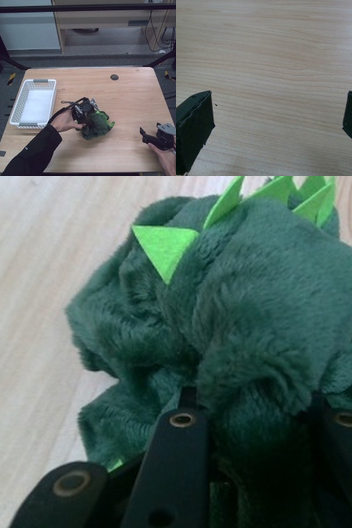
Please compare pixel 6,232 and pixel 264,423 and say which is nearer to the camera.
Between pixel 6,232 and pixel 264,423, the one more in the foreground is pixel 264,423.
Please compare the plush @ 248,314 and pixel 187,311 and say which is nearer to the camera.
Between the plush @ 248,314 and pixel 187,311, the one more in the foreground is the plush @ 248,314.
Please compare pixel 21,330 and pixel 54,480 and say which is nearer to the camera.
Between pixel 21,330 and pixel 54,480, the one more in the foreground is pixel 54,480.
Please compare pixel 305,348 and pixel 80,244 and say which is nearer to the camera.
Between pixel 305,348 and pixel 80,244, the one more in the foreground is pixel 305,348.
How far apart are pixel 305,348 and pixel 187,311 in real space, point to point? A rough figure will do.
Measured point to point, pixel 305,348 and pixel 187,311 are 4 centimeters apart.
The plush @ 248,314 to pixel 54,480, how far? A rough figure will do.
Measured in 3D, the distance from the plush @ 248,314 to pixel 54,480 is 6 centimeters.
